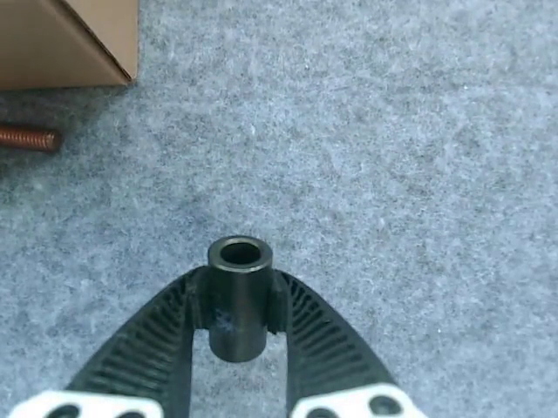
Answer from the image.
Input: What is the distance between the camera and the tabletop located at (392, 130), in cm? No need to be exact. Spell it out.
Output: Fourteen centimetres
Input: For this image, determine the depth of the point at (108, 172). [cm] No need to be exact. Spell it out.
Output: Fifteen centimetres
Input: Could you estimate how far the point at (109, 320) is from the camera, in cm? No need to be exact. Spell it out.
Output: Fourteen centimetres
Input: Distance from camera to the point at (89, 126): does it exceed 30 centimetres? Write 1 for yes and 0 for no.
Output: 0
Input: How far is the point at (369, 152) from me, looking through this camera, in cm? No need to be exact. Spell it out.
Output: Fourteen centimetres
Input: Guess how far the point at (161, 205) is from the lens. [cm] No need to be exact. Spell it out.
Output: Fourteen centimetres
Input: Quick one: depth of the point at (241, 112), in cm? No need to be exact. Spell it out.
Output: Fourteen centimetres
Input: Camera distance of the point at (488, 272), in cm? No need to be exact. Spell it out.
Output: Fourteen centimetres
